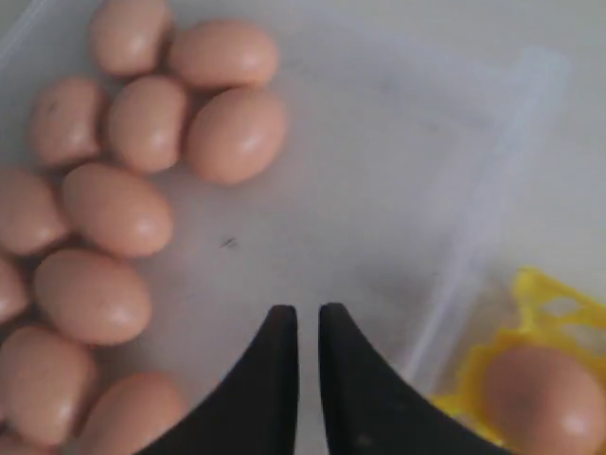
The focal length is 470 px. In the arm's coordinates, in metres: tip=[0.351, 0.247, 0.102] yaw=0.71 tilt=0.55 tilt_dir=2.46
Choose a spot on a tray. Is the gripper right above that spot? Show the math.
Tray: pixel (545, 295)
Spot straight below the gripper: (325, 317)
Gap right in the image ≈ 0.100 m
Gap up in the image ≈ 0.013 m
Image right, in the arm's axes = (cos(yaw), sin(yaw)) = (cos(0.71), sin(0.71)) = (0.758, 0.652)
Image up, in the arm's axes = (-sin(yaw), cos(yaw)) = (-0.652, 0.758)
Move = gap right * image right + gap up * image up = 0.100 * (0.758, 0.652) + 0.013 * (-0.652, 0.758) = (0.067, 0.075) m
Goal = tip + move = (0.351, 0.247) + (0.067, 0.075) = (0.418, 0.322) m
Length of the move = sqrt(0.067^2 + 0.075^2) = 0.101 m
Lined up (within 0.02 m)? 0.101 >= 0.02, so no
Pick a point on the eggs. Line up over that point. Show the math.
Eggs: pixel (236, 134)
Spot straight below the gripper: (325, 317)
Gap right in the image ≈ -0.041 m
Gap up in the image ≈ 0.084 m
Image right, in the arm's axes = (cos(yaw), sin(yaw)) = (cos(0.71), sin(0.71)) = (0.758, 0.652)
Image up, in the arm's axes = (-sin(yaw), cos(yaw)) = (-0.652, 0.758)
Move = gap right * image right + gap up * image up = -0.041 * (0.758, 0.652) + 0.084 * (-0.652, 0.758) = (-0.086, 0.037) m
Goal = tip + move = (0.351, 0.247) + (-0.086, 0.037) = (0.265, 0.284) m
Length of the move = sqrt((-0.086)^2 + 0.037^2) = 0.094 m
Lined up before moving (within 0.02 m)? 0.094 >= 0.02, so no
